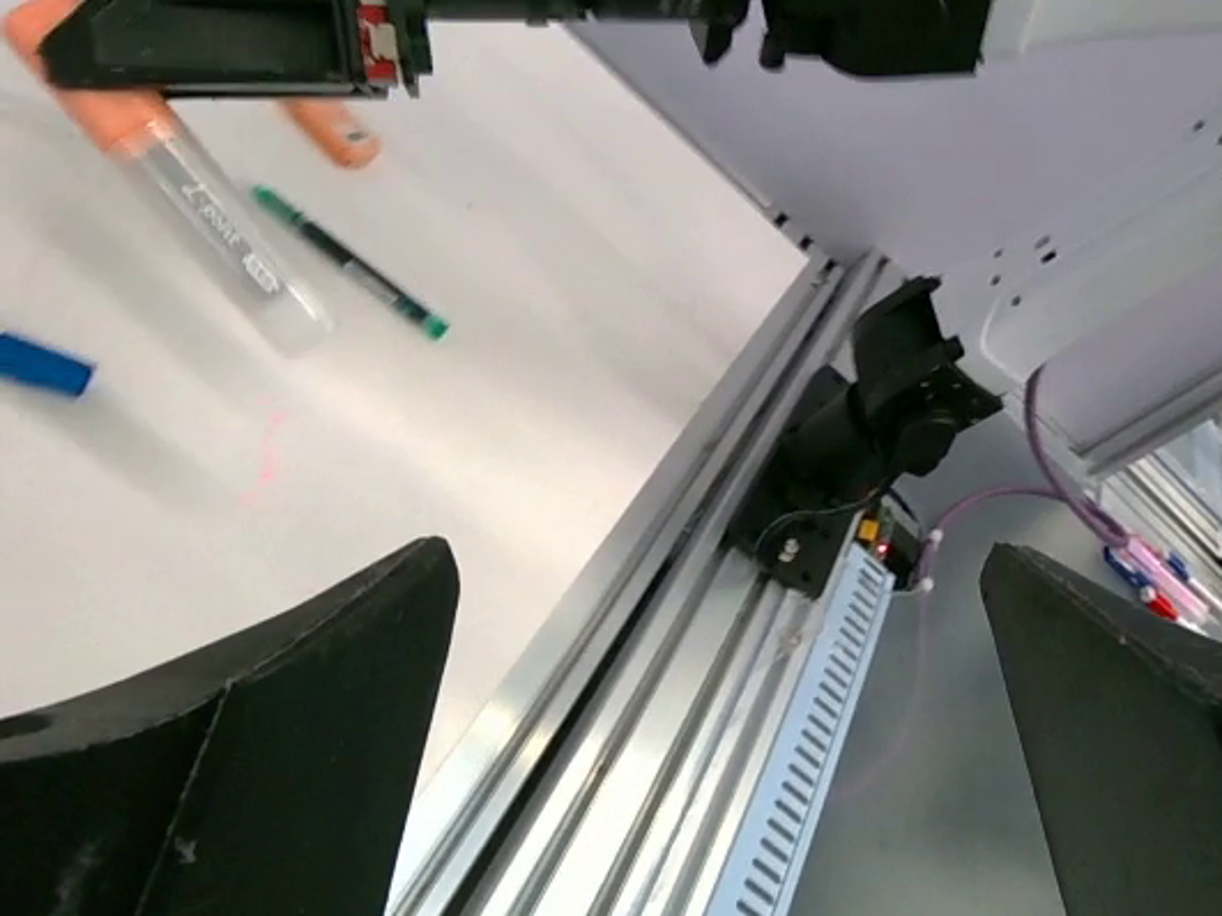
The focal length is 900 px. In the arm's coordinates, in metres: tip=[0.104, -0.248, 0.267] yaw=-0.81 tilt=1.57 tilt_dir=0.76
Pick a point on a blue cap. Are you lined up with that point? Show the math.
Blue cap: at (28, 362)
Going straight down, the gripper lands at: (303, 896)
Gap right in the image ≈ -0.157 m
Gap up in the image ≈ 0.160 m
Image right, in the arm's axes = (cos(yaw), sin(yaw)) = (cos(-0.81), sin(-0.81)) = (0.689, -0.724)
Image up, in the arm's axes = (-sin(yaw), cos(yaw)) = (0.724, 0.689)
Move = gap right × image right + gap up × image up = -0.157 × (0.689, -0.724) + 0.160 × (0.724, 0.689) = (0.008, 0.224) m
Goal = tip + move = (0.104, -0.248) + (0.008, 0.224) = (0.112, -0.024) m
Distance to move = √(0.008² + 0.224²) = 0.224 m
Lined up (within 0.02 m)? 0.224 ≥ 0.02, so no
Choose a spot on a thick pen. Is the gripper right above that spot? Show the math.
Thick pen: at (268, 199)
Going straight down, the gripper lands at: (303, 896)
Gap right in the image ≈ -0.118 m
Gap up in the image ≈ 0.304 m
Image right, in the arm's axes = (cos(yaw), sin(yaw)) = (cos(-0.81), sin(-0.81)) = (0.689, -0.724)
Image up, in the arm's axes = (-sin(yaw), cos(yaw)) = (0.724, 0.689)
Move = gap right × image right + gap up × image up = -0.118 × (0.689, -0.724) + 0.304 × (0.724, 0.689) = (0.139, 0.295) m
Goal = tip + move = (0.104, -0.248) + (0.139, 0.295) = (0.243, 0.047) m
Distance to move = √(0.139² + 0.295²) = 0.326 m
Lined up (within 0.02 m)? 0.326 ≥ 0.02, so no
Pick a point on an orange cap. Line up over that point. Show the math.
Orange cap: at (120, 113)
Going straight down, the gripper lands at: (303, 896)
Gap right in the image ≈ -0.144 m
Gap up in the image ≈ 0.161 m
Image right, in the arm's axes = (cos(yaw), sin(yaw)) = (cos(-0.81), sin(-0.81)) = (0.689, -0.724)
Image up, in the arm's axes = (-sin(yaw), cos(yaw)) = (0.724, 0.689)
Move = gap right × image right + gap up × image up = -0.144 × (0.689, -0.724) + 0.161 × (0.724, 0.689) = (0.017, 0.215) m
Goal = tip + move = (0.104, -0.248) + (0.017, 0.215) = (0.121, -0.033) m
Distance to move = √(0.017² + 0.215²) = 0.216 m
Lined up before the move (within 0.02 m)? 0.216 ≥ 0.02, so no
